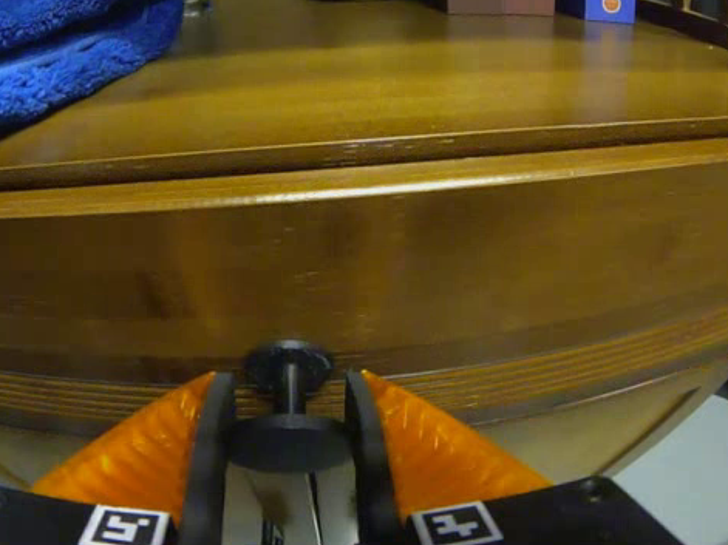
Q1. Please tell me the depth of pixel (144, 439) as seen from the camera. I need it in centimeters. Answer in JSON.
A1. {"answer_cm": 10.5}

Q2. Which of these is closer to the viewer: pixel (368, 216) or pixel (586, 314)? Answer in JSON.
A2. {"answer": "pixel (368, 216)"}

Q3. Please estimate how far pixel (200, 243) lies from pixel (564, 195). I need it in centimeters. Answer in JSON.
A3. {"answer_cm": 9.2}

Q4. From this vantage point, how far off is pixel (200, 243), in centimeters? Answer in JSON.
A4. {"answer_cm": 11.8}

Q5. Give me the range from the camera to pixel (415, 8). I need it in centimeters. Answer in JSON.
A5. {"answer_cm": 28.2}

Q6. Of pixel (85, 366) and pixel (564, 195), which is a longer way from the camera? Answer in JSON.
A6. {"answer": "pixel (85, 366)"}

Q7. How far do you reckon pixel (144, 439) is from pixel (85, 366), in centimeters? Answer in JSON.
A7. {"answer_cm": 5.6}

